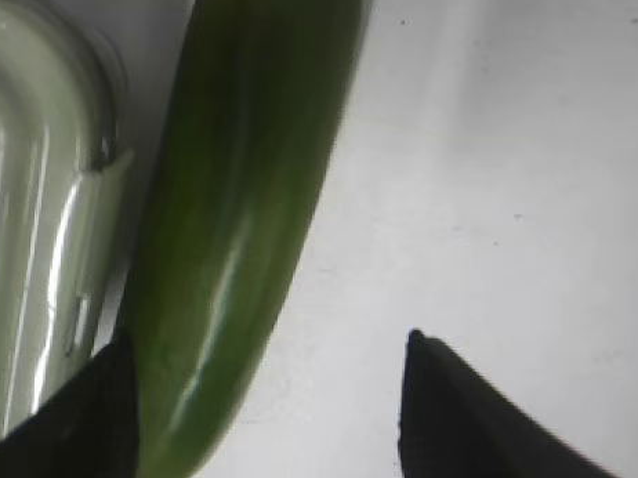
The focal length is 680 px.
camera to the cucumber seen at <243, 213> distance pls It's roughly 160 mm from the lens.
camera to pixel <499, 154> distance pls It's roughly 187 mm from the lens.
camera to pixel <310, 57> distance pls It's roughly 150 mm from the lens.
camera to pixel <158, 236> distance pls It's roughly 170 mm from the lens.
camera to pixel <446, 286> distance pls It's roughly 204 mm from the lens.
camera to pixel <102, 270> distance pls It's roughly 165 mm from the lens.
